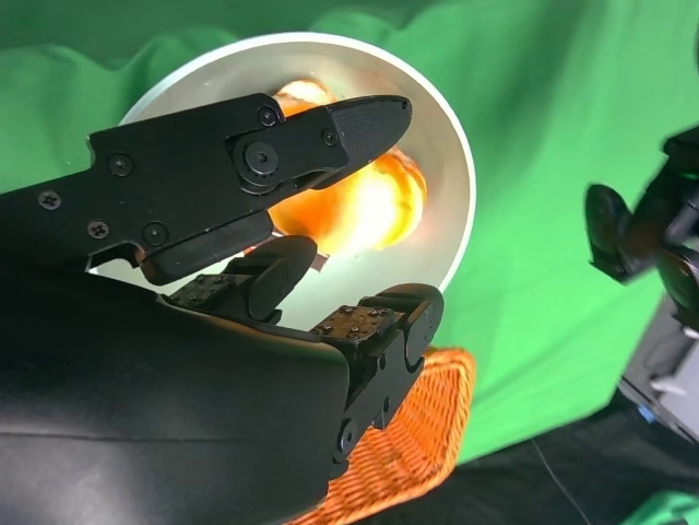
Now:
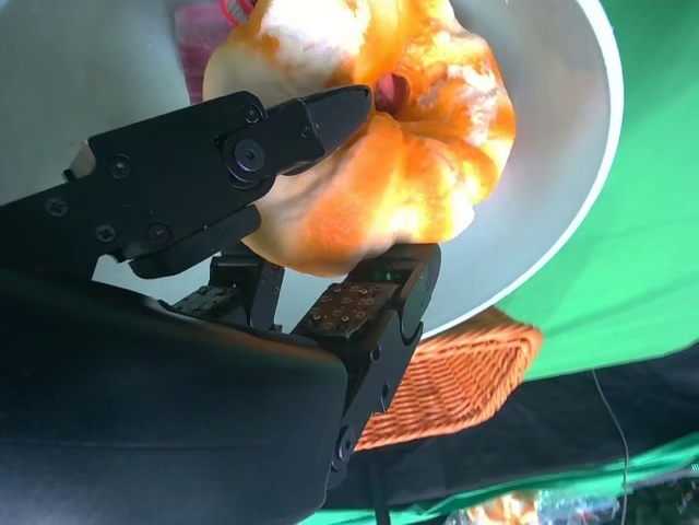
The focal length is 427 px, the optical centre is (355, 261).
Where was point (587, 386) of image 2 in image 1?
[540, 474]
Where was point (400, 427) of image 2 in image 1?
[370, 496]
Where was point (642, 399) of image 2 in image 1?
[593, 478]
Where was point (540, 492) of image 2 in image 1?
out of view
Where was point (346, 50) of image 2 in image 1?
hidden
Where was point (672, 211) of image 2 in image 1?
[548, 266]
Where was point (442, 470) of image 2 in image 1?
out of view
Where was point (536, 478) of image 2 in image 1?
out of view
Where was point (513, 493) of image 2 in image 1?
out of view
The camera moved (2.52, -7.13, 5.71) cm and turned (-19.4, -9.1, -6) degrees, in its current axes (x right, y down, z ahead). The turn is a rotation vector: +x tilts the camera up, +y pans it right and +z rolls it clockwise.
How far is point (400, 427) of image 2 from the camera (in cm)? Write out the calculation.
Match in image 1: (370, 496)
Lens distortion: small
Corrected for the turn = (370, 496) rotated by (19.4, 9.1, 6) degrees = (418, 337)
Shift in y = 337 - 427 = -90 px
Pixels from centre = 337 - 261 = 76 px
Depth = (focal length * move down - pixels from centre * move ahead) / shift = (427 * (-7.13) - 76 * 5.71) / (-90) = (-3044.51 - 433.96) / (-90) = -3478.47 / (-90) = 38.6 cm
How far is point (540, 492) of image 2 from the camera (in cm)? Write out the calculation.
Match in image 1: out of view, so can't triangulate
Depth: about 80.0 cm
